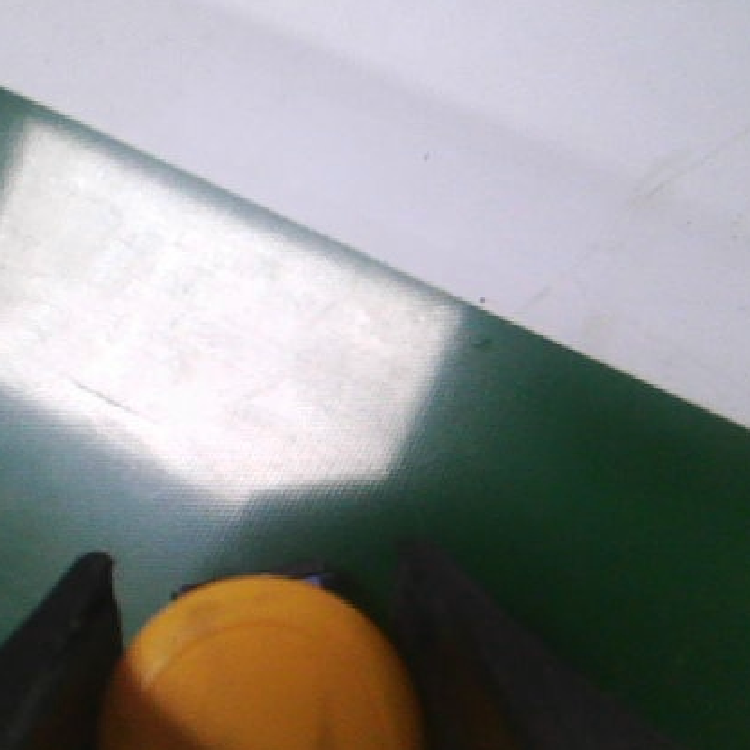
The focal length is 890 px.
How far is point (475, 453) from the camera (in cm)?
17.4
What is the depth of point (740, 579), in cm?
16.6
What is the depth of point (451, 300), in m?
0.179
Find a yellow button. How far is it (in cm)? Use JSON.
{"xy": [260, 707], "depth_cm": 9.3}
